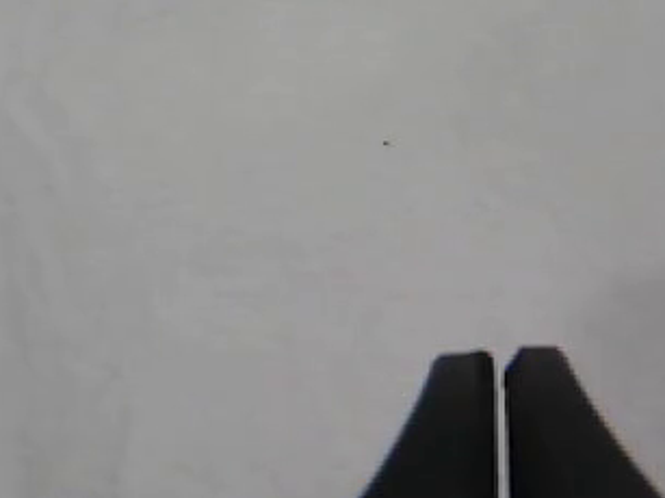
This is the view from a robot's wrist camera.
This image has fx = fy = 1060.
[request] In this image, is the surface at (79, 221) over 10 cm away from the camera?
[reply] Yes.
[request] Of the surface at (358, 61) and the surface at (503, 273), which one is farther from the camera?
[reply] My answer is the surface at (358, 61).
[request] Find the depth of the surface at (499, 20).
[reply] Estimated at 25.8 cm.
[request] Has the surface at (137, 137) got more than 11 cm of space between it and the camera?
[reply] Yes.
[request] What's the camera depth reading for the surface at (642, 423)?
[reply] I'd say 19.7 cm.
[request] The surface at (323, 172) and the surface at (137, 137): distance?
[reply] They're about 4.6 cm apart.
